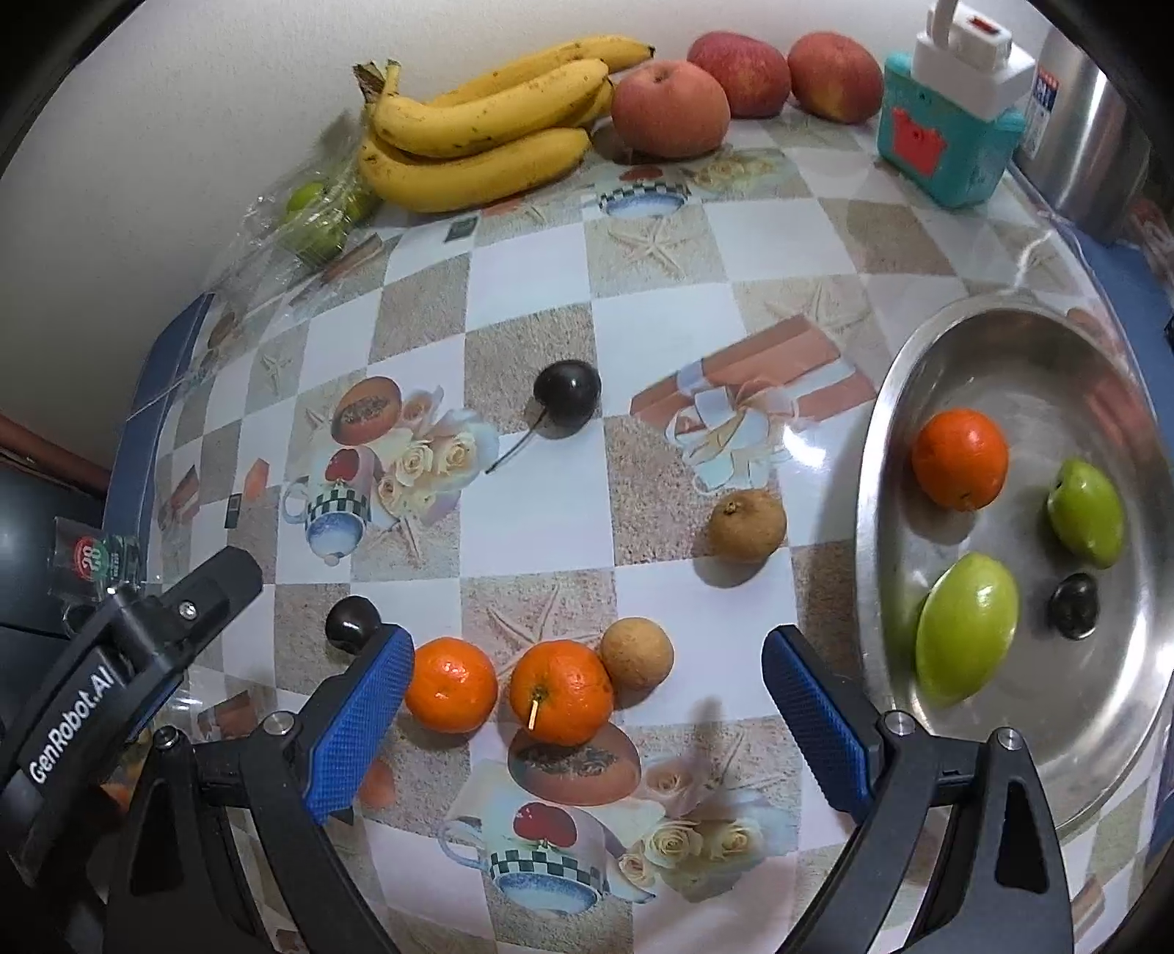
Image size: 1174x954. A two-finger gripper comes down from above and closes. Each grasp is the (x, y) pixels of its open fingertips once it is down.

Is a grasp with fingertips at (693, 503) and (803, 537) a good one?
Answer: Yes

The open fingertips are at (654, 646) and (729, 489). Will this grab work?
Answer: No

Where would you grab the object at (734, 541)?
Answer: [[721, 589], [766, 473]]

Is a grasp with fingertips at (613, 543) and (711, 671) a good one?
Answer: No

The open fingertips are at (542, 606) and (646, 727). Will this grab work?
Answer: Yes

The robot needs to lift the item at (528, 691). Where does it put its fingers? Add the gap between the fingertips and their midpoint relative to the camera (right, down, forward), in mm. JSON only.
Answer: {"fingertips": [[534, 591], [652, 748]], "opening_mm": 72, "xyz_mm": [2, 59, 153]}

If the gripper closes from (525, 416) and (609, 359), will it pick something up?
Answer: Yes

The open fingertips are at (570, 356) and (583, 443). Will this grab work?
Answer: Yes

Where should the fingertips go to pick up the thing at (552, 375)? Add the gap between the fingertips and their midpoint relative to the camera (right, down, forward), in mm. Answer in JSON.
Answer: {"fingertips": [[525, 429], [623, 368]], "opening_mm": 49, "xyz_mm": [-4, -45, 185]}

